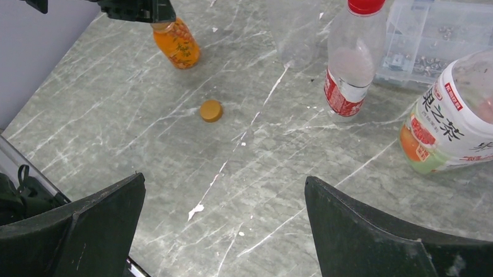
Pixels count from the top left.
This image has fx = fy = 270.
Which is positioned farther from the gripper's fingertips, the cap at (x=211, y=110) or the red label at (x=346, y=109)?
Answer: cap
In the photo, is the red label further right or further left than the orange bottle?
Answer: right
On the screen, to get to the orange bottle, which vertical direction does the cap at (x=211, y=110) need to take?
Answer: up
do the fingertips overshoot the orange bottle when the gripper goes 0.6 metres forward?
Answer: yes
